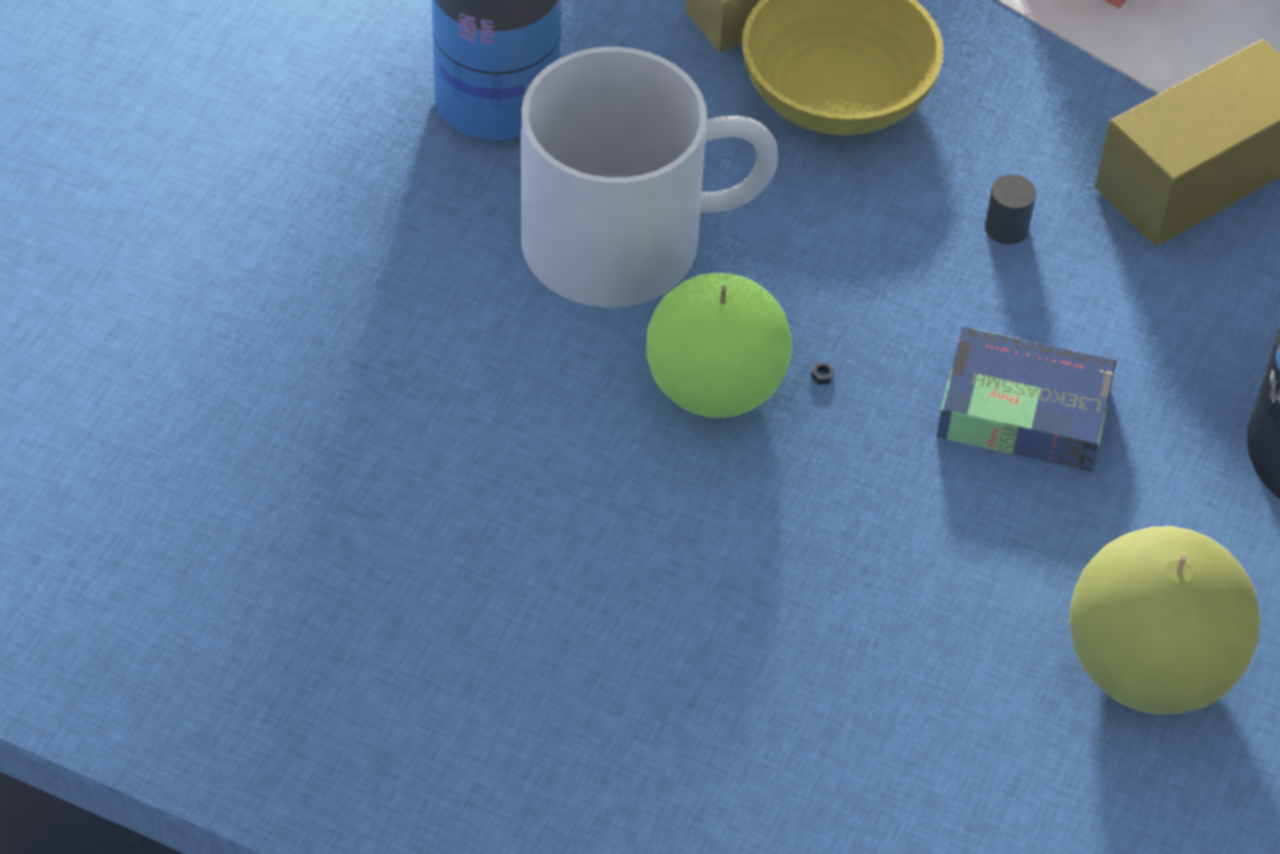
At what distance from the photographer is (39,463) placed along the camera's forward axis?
139.8 cm

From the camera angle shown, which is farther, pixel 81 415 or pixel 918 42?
pixel 918 42

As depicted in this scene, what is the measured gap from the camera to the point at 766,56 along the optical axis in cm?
155.1

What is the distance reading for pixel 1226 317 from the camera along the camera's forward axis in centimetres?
147.4

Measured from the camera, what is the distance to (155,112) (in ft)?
5.03

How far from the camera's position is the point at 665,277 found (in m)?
1.46

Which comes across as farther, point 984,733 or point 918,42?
point 918,42

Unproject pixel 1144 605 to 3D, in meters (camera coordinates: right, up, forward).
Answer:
(0.212, -0.075, 1.286)

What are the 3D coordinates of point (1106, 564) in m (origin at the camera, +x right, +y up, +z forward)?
(0.199, -0.059, 1.306)

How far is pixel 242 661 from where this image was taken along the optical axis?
1337 millimetres

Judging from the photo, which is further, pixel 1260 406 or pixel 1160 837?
pixel 1260 406

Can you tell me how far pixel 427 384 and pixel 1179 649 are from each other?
37.6 cm

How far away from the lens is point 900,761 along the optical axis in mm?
1317

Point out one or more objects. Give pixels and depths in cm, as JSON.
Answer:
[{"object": "block", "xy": [1196, 145], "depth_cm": 147.2}, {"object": "nut", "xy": [822, 368], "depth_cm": 144.4}]

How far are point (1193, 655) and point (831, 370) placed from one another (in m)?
0.24

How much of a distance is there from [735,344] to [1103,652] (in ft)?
0.72

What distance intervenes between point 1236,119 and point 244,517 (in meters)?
0.51

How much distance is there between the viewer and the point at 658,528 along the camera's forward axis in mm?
1388
